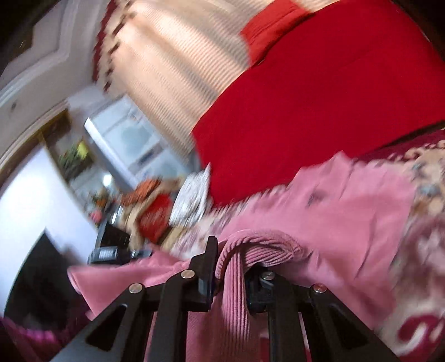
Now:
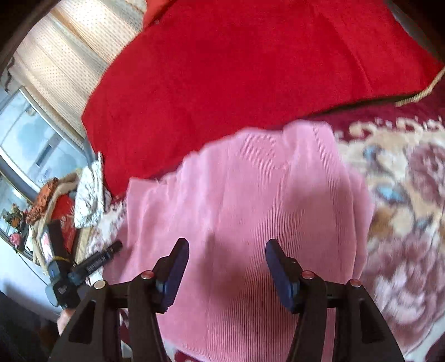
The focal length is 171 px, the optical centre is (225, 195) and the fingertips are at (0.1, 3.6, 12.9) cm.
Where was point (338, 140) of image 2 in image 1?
[396, 162]
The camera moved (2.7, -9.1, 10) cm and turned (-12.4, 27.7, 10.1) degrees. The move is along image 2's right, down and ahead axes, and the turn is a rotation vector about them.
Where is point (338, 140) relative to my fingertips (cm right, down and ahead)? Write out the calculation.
Match in image 1: (396, 162)
Lens distortion: too large to triangulate
Depth by eye ≈ 21.4 cm
Right of the camera ≈ 17.7 cm
Down from the camera ≈ -8.5 cm
From the fingertips = (right, down, depth) - fingertips = (17.7, -8.5, 21.4) - (0.1, 3.6, 12.9) = (17.6, -12.1, 8.5) cm
Would closing now pinch that exact spot? no
